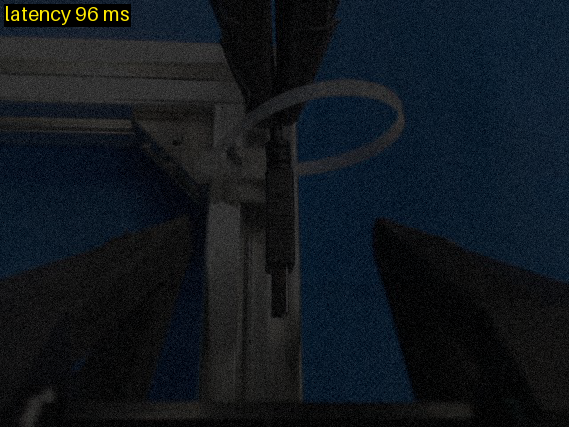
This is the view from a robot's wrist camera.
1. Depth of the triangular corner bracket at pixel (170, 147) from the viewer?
19.8 cm.
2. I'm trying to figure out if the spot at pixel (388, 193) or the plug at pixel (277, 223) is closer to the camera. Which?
The plug at pixel (277, 223).
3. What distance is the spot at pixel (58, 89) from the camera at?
20.0 cm.
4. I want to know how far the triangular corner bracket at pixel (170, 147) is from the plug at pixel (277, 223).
5.5 cm.
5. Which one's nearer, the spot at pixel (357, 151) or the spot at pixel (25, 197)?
The spot at pixel (357, 151).
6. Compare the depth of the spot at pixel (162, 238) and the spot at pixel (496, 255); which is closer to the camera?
The spot at pixel (162, 238).
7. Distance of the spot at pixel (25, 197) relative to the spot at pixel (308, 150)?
11.1 cm.
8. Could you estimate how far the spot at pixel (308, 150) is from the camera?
23.1 cm.
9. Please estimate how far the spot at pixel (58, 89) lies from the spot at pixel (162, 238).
9.9 cm.
